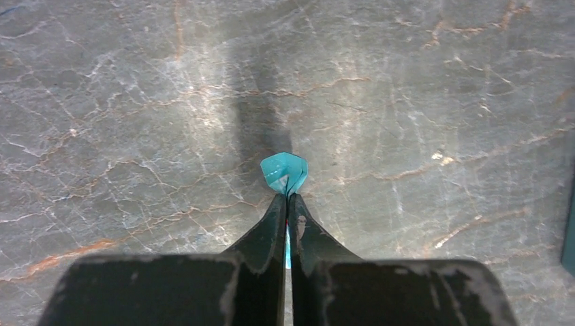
Depth to the surface at (456, 220), please. (in mm) A rough figure will do. Digits only.
173
From the camera, how far is the surface at (280, 158)? (in mm) A rough figure will do. Digits only.
143
Checking: how far is the surface at (469, 116) from my camera right now? (in mm) A rough figure will do. Digits only.
143
Measure how much further back the surface at (520, 116) is relative to the surface at (86, 86). (in mm) A rough figure will do. Digits only.
22
